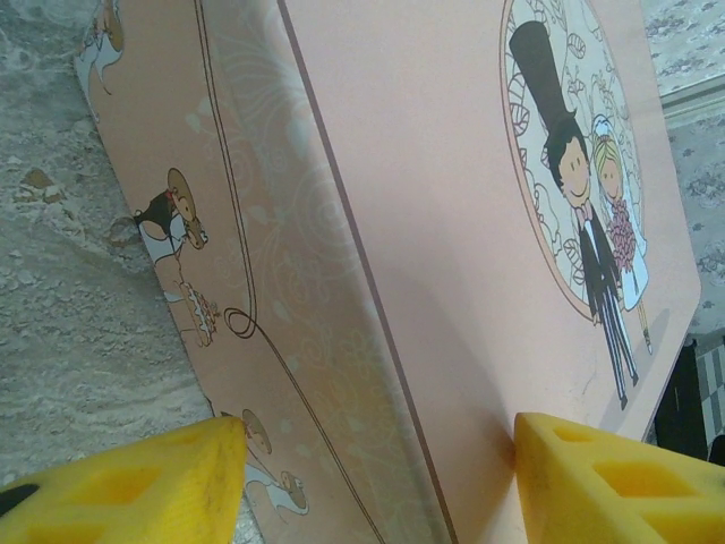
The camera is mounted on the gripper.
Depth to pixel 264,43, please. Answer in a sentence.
The estimated depth of pixel 264,43 from the camera is 6.6 cm.
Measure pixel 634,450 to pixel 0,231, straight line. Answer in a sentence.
The estimated distance from pixel 0,231 to pixel 634,450 is 14.2 cm.
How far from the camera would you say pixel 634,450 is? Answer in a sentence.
From the lens, pixel 634,450 is about 7.2 cm away.
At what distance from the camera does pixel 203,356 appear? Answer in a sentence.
Measured from the camera, pixel 203,356 is 12.2 cm away.
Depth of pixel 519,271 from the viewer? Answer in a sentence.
Relative to the camera, pixel 519,271 sits at a depth of 10.5 cm.
